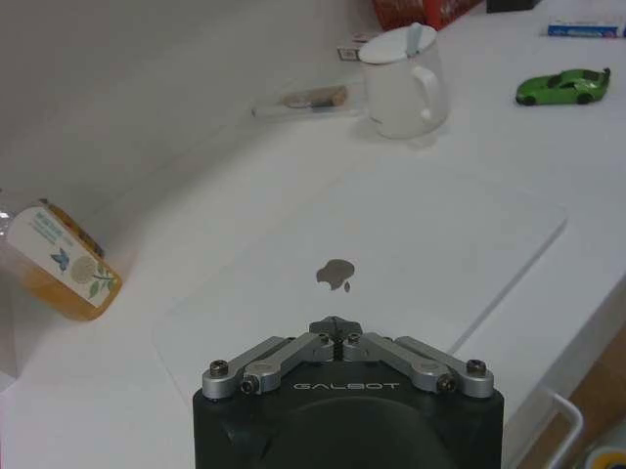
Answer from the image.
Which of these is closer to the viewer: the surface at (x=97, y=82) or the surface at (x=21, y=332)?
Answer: surface at (x=21, y=332)
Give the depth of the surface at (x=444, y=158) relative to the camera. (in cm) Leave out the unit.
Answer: 39.7
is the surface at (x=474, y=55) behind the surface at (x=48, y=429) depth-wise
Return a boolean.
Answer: True
